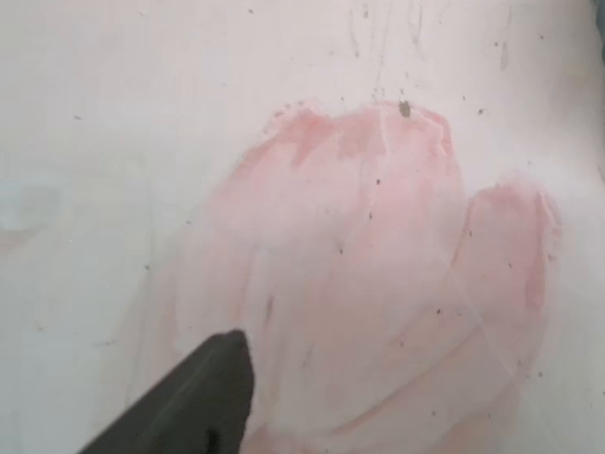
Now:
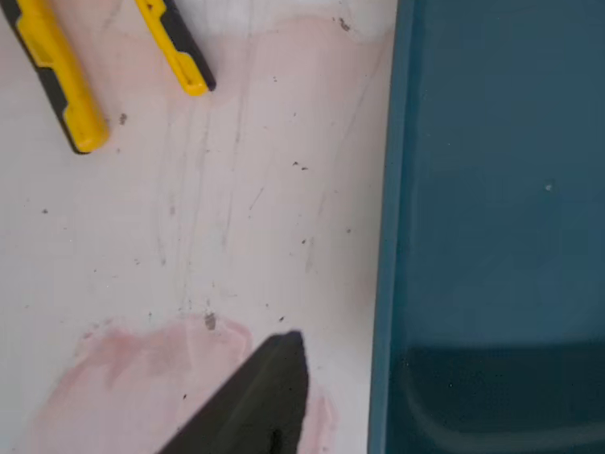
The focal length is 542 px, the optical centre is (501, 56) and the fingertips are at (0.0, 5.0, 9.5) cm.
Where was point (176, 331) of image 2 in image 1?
[369, 115]
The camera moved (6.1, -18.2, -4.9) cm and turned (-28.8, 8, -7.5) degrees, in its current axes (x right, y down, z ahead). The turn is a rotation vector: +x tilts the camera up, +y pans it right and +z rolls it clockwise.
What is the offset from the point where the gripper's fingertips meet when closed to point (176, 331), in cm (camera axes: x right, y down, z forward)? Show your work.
Match in image 1: (369, 115)
Lens distortion: small
With the camera's turn undone = (369, 115) rotated by (28.8, -8, 7.5) degrees = (280, -200)
Parallax in y = -200 - 331 = -531 px
Pixels from centre = -200 - 56 = -256 px
Depth = (focal length * move down - pixels from centre * move ahead) / parallax = (542 * (-18.2) - (-256) * (-4.9)) / (-531) = (-9864.4 - 1254.4) / (-531) = -11118.8 / (-531) = 20.9 cm
Right of the camera ≈ -12.6 cm
Down from the camera ≈ 9.9 cm
From the fingertips = (right, down, depth) - fingertips = (-12.6, 9.9, 20.9) - (0.0, 5.0, 9.5) = (-12.6, 4.9, 11.4) cm
Would closing now pinch that exact spot? no
